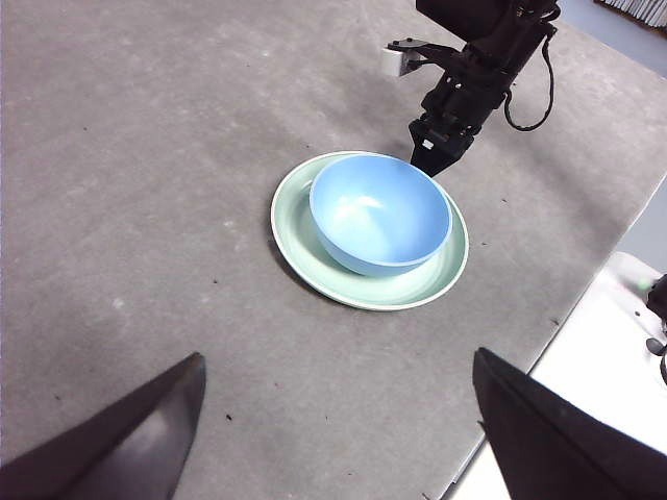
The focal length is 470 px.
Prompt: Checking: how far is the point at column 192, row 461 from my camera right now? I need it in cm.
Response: about 33.8 centimeters

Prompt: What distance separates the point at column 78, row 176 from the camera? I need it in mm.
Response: about 469 millimeters

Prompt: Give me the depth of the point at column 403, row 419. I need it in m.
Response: about 0.385 meters

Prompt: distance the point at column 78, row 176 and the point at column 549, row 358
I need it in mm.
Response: about 486 millimeters

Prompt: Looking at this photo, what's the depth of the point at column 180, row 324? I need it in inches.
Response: about 15.6 inches

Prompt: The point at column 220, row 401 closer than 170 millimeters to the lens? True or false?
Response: false

